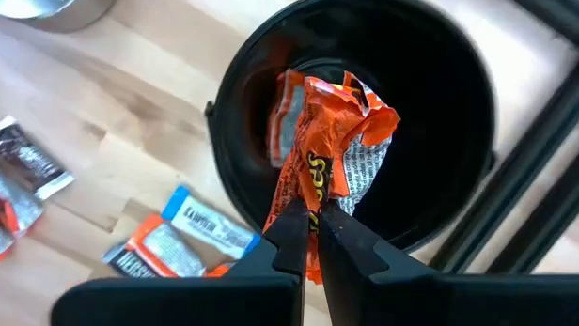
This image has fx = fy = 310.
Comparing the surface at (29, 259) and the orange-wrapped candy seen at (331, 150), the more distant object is the surface at (29, 259).
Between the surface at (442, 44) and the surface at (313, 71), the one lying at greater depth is the surface at (313, 71).
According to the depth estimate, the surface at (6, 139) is two hundred sixty-four millimetres from the camera.
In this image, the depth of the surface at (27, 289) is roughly three hundred one millimetres.
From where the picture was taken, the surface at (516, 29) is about two hundred fifty-nine millimetres away.
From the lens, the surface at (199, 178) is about two hundred eighty-one millimetres away.
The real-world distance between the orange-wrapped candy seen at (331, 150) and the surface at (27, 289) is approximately three hundred sixty-two millimetres.
